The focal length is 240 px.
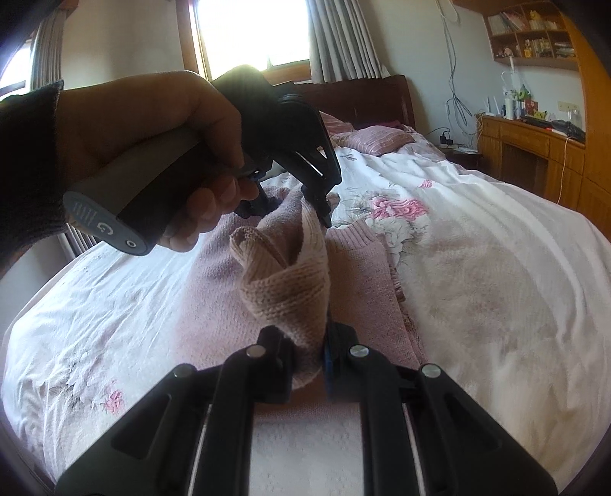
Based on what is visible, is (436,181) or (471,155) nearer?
(436,181)

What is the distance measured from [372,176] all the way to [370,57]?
4.403ft

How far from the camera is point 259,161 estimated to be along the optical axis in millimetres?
159

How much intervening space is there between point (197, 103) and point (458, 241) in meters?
0.347

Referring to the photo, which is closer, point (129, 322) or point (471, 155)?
point (129, 322)

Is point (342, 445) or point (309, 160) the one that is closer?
point (342, 445)

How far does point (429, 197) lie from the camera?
42.5cm

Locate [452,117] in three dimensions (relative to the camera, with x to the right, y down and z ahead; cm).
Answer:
(125.2, -112.4, 147.9)

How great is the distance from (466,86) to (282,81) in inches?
62.58

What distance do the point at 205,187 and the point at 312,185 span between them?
0.120 metres

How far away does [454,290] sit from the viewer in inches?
8.82

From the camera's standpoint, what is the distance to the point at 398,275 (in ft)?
0.873

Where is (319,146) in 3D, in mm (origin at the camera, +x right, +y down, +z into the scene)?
(11, -78, 169)

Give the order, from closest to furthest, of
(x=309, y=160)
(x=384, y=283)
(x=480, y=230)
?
(x=309, y=160)
(x=384, y=283)
(x=480, y=230)

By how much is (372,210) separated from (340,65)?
1.537 meters

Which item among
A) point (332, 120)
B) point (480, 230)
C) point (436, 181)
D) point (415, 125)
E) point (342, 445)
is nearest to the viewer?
point (342, 445)

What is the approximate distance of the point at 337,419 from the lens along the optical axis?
0.465ft

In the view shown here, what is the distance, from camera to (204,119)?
3.70 inches

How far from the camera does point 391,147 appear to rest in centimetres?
93.8

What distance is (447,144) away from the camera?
149.9 centimetres

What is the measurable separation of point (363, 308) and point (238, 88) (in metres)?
0.218

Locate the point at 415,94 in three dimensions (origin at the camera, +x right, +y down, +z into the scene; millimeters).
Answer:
(882, -1245, 1437)

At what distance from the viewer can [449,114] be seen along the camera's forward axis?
1.475m
